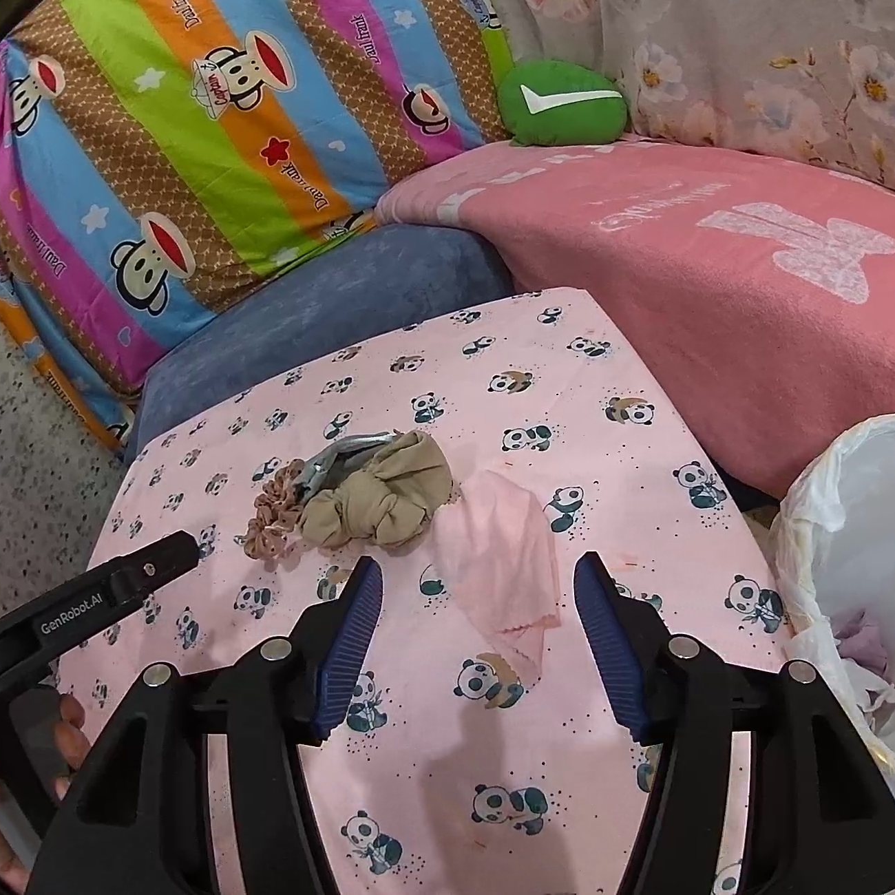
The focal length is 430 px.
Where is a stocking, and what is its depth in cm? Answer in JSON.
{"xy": [383, 500], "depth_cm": 24.5}
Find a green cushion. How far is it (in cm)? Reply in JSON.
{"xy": [562, 104], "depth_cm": 79.8}
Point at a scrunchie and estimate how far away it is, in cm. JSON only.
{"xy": [272, 517], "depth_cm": 26.5}
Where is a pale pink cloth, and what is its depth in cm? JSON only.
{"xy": [500, 551], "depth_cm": 23.7}
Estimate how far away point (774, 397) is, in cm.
32.9
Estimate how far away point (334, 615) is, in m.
0.089
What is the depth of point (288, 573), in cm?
27.0
